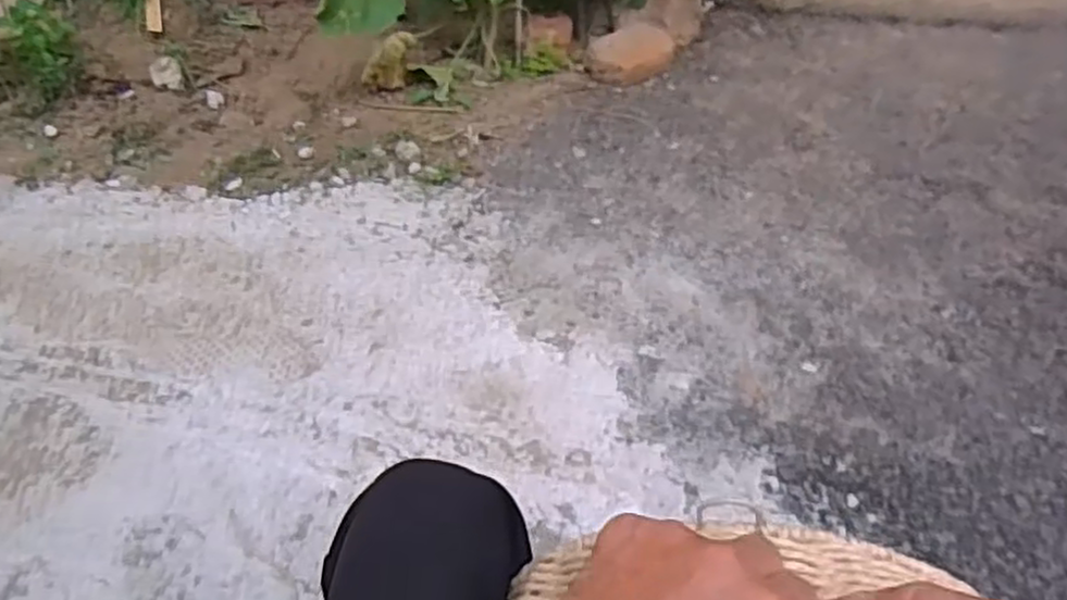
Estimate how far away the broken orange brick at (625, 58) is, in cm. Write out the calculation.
Edge pixels: (589, 73), (672, 37)
Real span ≈ 20.1 cm
Apparent span = sqrt((672 - 589)^2 + (73 - 37)^2) = 90 px
Focal length ≈ 790 px
Distance = focal length * real span / apparent span = 790 * 20.1 / 90 = 176.4 cm
